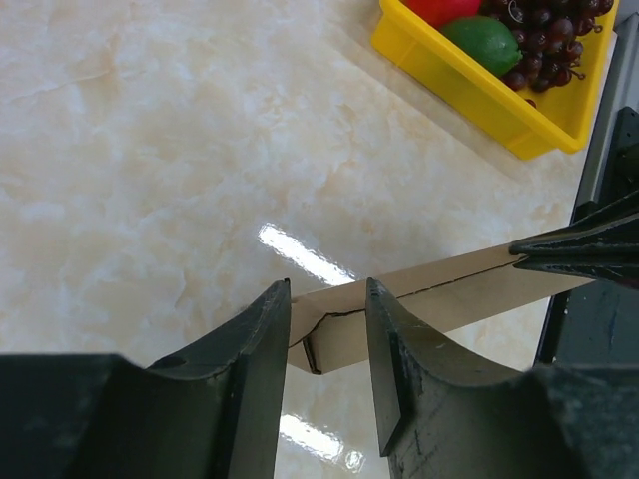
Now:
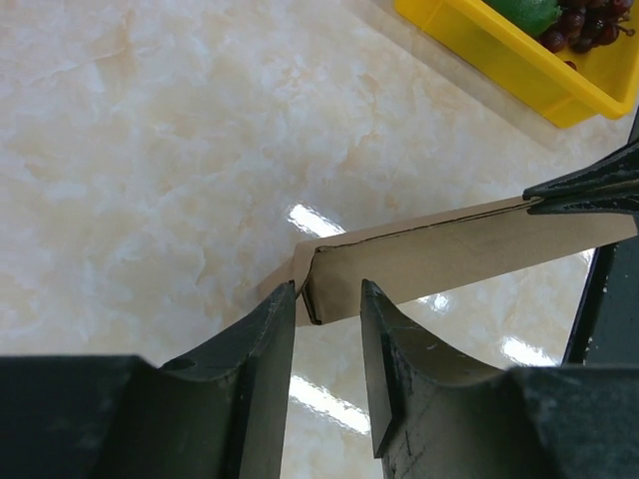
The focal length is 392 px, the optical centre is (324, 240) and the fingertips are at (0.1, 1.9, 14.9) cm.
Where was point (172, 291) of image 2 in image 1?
[150, 314]
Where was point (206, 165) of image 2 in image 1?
[187, 187]
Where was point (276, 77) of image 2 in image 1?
[258, 104]
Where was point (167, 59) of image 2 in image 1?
[150, 83]
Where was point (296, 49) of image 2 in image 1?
[277, 78]
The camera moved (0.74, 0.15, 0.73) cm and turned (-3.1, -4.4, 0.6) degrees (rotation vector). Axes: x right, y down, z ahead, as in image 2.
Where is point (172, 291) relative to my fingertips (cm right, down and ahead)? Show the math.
Same point in image 1: (150, 314)
Lens distortion: small
Corrected for the turn = (150, 314) rotated by (3.1, 4.4, -0.6) degrees = (187, 292)
Parallax in x = 187 - 172 = 15 px
Pixels from centre = 187 - 324 = -137 px
Depth = (focal length * move right - pixels from centre * move ahead) / parallax = (392 * 0.74 - (-137) * 0.73) / 15 = (290.08 - (-100.01)) / 15 = 390.09 / 15 = 26.0 cm
Right of the camera: about -10.2 cm
Down from the camera: about 3.5 cm
Offset = (right, down, depth) - fingertips = (-10.2, 3.5, 26.0) - (0.1, 1.9, 14.9) = (-10.3, 1.6, 11.1) cm
If I closed now, would that point be between the fingertips? no
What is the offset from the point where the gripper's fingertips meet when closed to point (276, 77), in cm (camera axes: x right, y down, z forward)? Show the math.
Same point in image 1: (258, 104)
Lens distortion: small
Corrected for the turn = (258, 104) rotated by (3.1, 4.4, -0.6) degrees = (286, 82)
Parallax in x = 286 - 276 = 10 px
Pixels from centre = 286 - 324 = -38 px
Depth = (focal length * move right - pixels from centre * move ahead) / parallax = (392 * 0.74 - (-38) * 0.73) / 10 = (290.08 - (-27.74)) / 10 = 317.82 / 10 = 31.8 cm
Right of the camera = (x - centre x) * depth / focal length = (276 - 324) * 31.8 / 392 = -3.9 cm
Down from the camera = (y - centre y) * depth / focal length = (77 - 240) * 31.8 / 392 = -13.2 cm
Offset = (right, down, depth) - fingertips = (-3.9, -13.2, 31.8) - (0.1, 1.9, 14.9) = (-4.0, -15.1, 16.9) cm
If I closed now, would that point be between the fingertips? no
